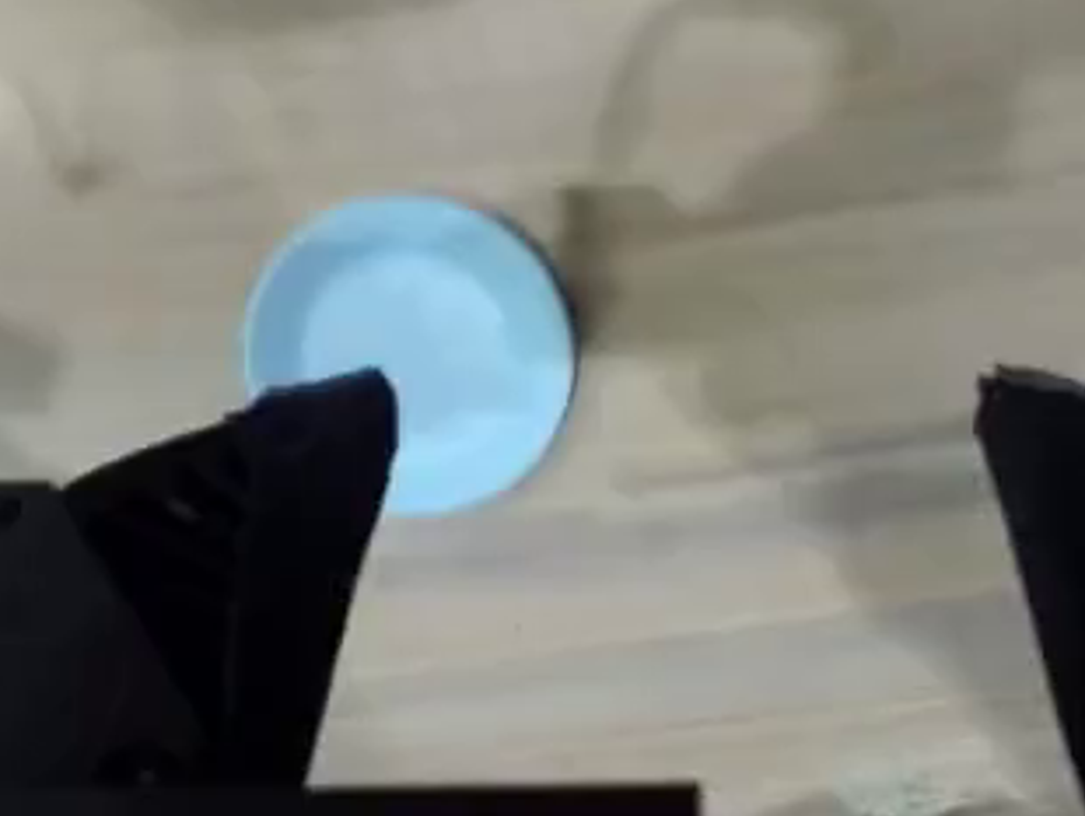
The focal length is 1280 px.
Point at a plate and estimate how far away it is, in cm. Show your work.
Position in the image: (404, 288)
Endpoints: (295, 232), (545, 456)
Apparent size = sqrt((545 - 295)^2 + (456 - 232)^2) = 336 px
Real size: about 11.6 cm
Distance = focal length * real size / apparent size = 1280 * 11.6 / 336 = 44.2 cm
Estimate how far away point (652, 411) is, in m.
0.454
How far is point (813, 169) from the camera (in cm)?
44.2
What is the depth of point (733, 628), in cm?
46.4
